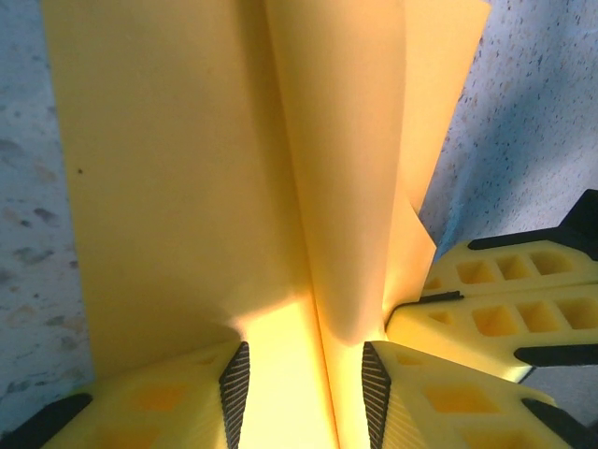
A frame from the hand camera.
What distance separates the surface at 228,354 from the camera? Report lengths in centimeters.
8.0 cm
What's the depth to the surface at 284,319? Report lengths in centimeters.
9.8 cm
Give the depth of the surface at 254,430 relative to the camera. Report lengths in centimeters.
11.0 cm
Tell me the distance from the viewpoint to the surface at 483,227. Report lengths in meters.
0.184 m
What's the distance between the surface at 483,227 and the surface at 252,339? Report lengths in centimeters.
14.2 cm
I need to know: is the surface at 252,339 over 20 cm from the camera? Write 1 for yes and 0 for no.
0
